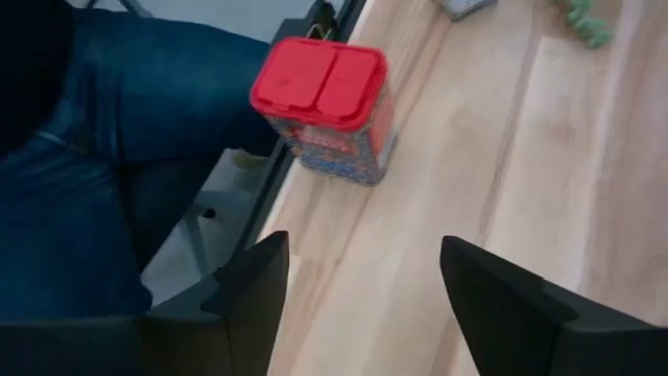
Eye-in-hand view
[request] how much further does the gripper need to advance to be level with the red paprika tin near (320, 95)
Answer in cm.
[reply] About 7.7 centimeters, forward only.
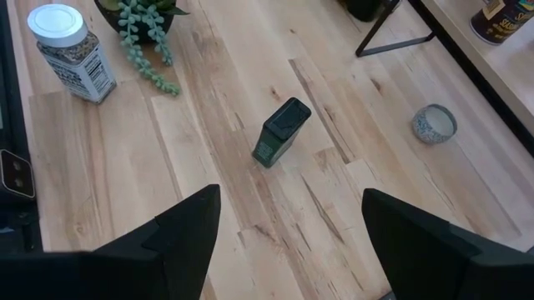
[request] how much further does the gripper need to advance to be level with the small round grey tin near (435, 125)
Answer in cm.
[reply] About 30.3 centimeters, forward only.
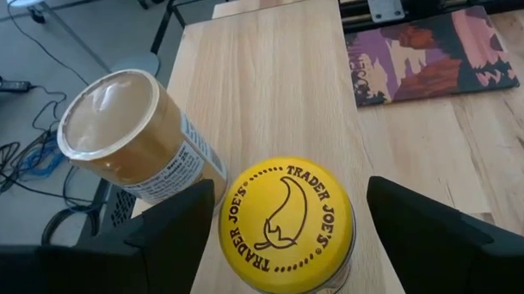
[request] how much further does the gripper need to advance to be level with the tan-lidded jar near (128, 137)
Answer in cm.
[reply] About 2.5 centimeters, forward only.
